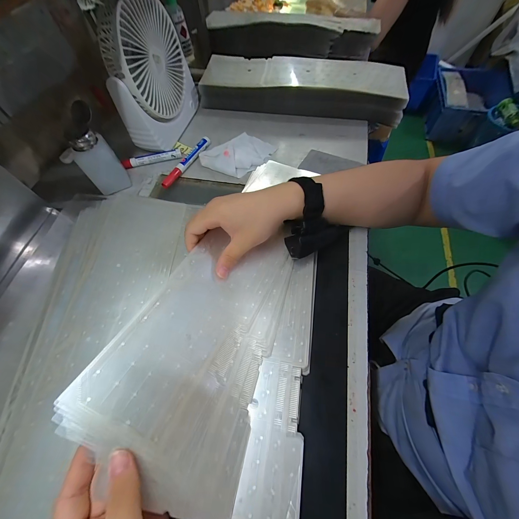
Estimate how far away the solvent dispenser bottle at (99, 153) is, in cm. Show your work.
Endpoints: (74, 101), (125, 189)
Real size ≈ 16.7 cm
Size in pixels = √((125 - 74)² + (189 - 101)²) = 102 px
Focal length ≈ 230 px
Distance from the camera = focal length × real size / size in pixels = 230 × 16.7 / 102 = 37.7 cm
